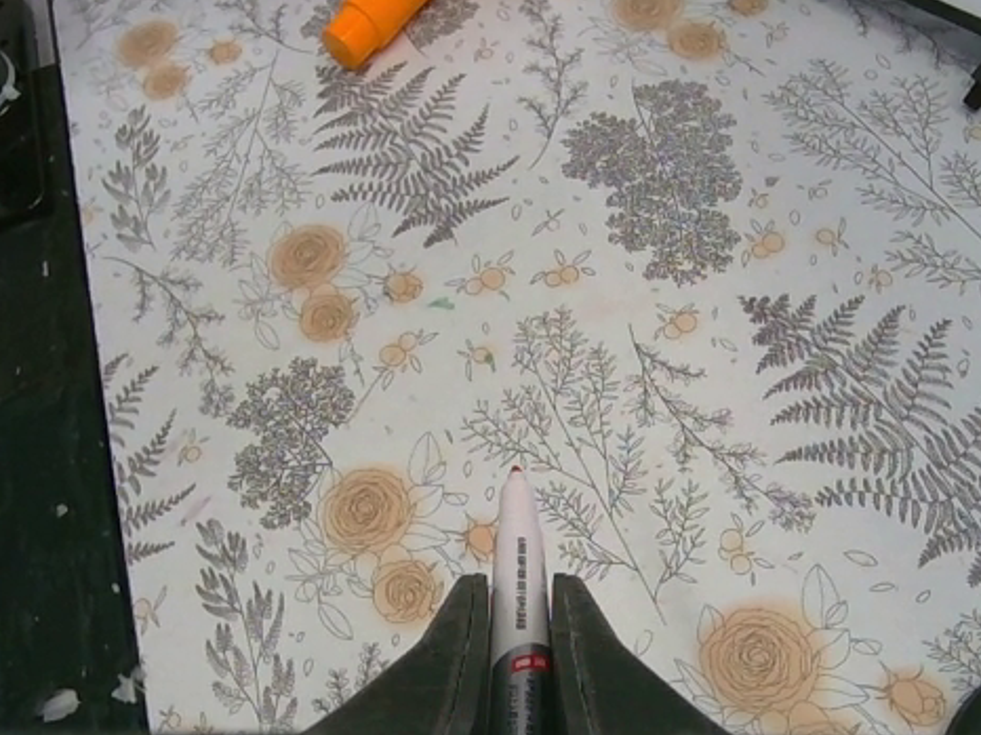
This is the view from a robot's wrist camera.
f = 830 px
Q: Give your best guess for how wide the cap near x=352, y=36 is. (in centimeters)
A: Around 2.9 cm across.
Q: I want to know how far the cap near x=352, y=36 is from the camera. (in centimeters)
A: That's 44.9 cm.
